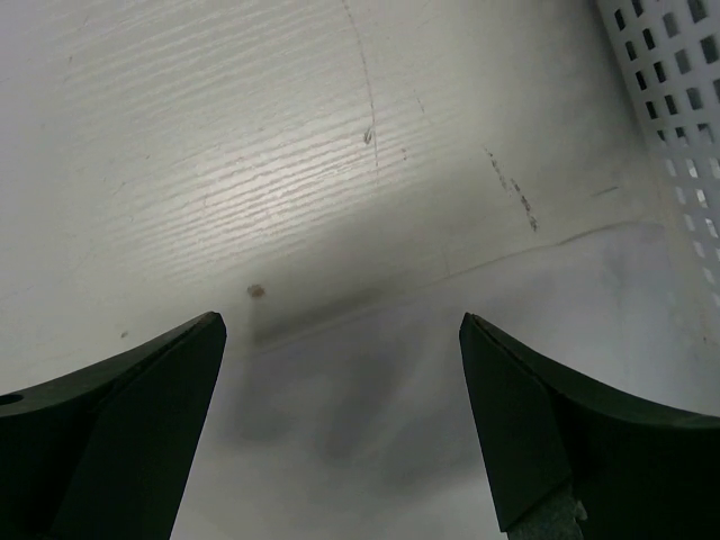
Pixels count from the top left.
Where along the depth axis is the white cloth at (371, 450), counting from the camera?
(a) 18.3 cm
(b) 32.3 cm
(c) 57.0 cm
(a) 18.3 cm
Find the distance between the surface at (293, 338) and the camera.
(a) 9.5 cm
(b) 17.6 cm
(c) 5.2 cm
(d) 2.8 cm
(b) 17.6 cm
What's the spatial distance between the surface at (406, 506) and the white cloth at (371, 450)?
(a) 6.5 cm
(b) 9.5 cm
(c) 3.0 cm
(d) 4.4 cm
(c) 3.0 cm
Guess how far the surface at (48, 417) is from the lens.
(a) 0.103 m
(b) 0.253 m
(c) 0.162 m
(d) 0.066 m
(d) 0.066 m
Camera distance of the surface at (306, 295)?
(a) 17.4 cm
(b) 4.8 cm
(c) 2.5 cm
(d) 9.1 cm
(a) 17.4 cm
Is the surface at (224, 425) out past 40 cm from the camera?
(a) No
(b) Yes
(a) No
